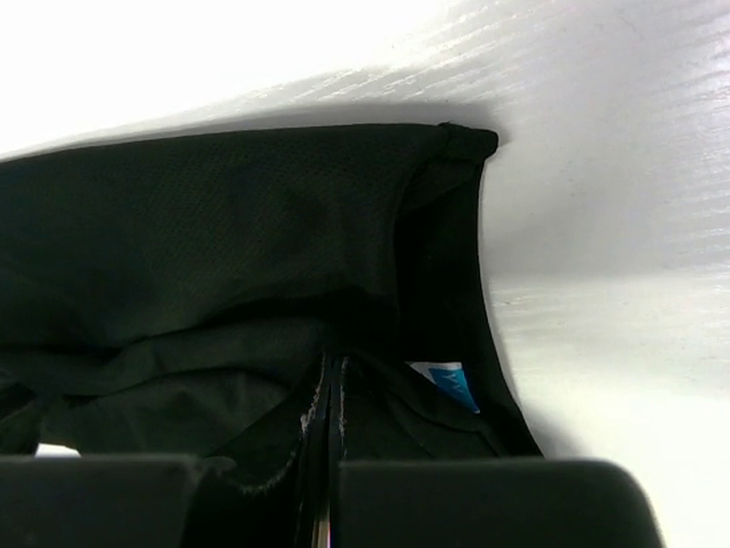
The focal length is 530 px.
camera-nearest of point [261, 170] and point [573, 539]:
point [573, 539]
point [613, 51] depth from viewpoint:
106 mm
est. distance point [261, 170] to point [573, 539]:
129 mm
point [12, 299] distance from viewpoint:
235 mm
point [447, 206] camera distance:
138 mm
distance point [12, 299] to point [690, 225]:
264 mm
depth reading for point [690, 225]:
122 mm
